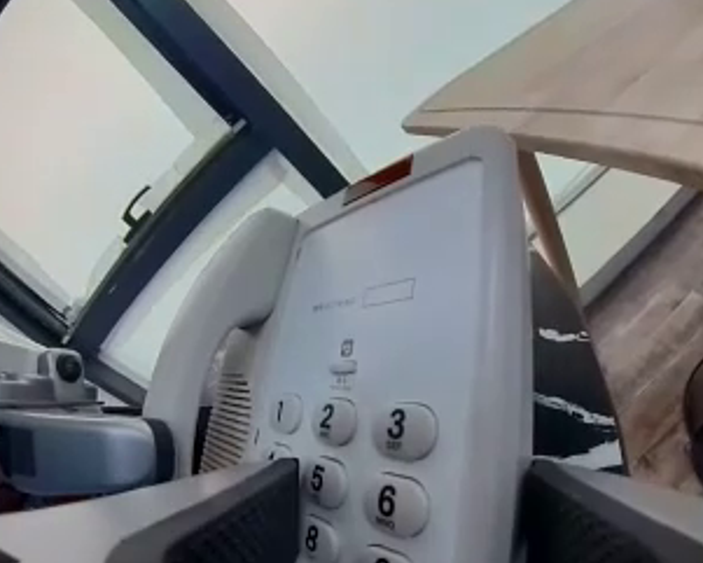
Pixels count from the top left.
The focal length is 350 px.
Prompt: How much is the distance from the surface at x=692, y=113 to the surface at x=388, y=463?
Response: ~245mm.

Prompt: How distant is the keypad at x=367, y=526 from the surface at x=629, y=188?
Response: ~1307mm.

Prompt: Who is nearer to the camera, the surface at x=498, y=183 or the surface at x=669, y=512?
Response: The surface at x=669, y=512.

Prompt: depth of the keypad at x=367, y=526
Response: ~79mm.

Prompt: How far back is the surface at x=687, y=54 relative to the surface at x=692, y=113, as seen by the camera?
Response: ~32mm.

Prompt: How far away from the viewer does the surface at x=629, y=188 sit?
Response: ~935mm.

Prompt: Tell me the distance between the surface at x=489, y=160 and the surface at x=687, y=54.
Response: ~265mm.

